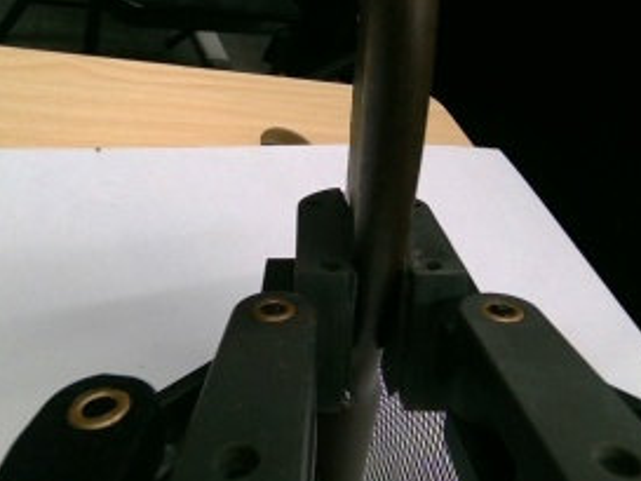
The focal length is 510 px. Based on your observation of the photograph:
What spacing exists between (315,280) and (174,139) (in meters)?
0.268

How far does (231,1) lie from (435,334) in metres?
0.919

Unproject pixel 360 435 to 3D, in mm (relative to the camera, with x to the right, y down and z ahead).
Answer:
(10, 47, 122)

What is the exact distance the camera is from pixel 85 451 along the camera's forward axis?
53 mm

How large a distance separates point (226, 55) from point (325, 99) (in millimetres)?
1169

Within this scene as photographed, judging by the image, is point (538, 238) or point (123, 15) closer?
point (538, 238)

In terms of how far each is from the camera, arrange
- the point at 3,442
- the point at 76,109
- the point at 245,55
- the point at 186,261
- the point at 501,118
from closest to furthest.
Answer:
the point at 3,442
the point at 186,261
the point at 76,109
the point at 501,118
the point at 245,55

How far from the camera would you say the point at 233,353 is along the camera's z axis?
0.223 feet

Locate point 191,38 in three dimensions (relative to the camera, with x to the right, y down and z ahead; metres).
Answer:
(-0.370, -0.581, 1.459)

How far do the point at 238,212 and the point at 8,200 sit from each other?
0.364 feet

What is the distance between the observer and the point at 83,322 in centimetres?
21.0

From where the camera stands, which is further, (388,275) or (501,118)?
(501,118)

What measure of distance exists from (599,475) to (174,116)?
1.094 feet

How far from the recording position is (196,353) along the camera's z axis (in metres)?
0.227

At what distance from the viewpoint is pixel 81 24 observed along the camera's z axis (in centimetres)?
125.8

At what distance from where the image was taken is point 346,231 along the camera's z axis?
101mm

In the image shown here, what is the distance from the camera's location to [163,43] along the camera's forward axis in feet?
4.559

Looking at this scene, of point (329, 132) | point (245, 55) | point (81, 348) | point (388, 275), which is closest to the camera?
point (388, 275)

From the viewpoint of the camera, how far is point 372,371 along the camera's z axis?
0.100 m

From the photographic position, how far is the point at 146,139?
0.316 meters

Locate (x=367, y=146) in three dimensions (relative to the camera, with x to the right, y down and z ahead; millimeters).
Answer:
(7, -15, 80)

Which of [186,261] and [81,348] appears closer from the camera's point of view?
[81,348]
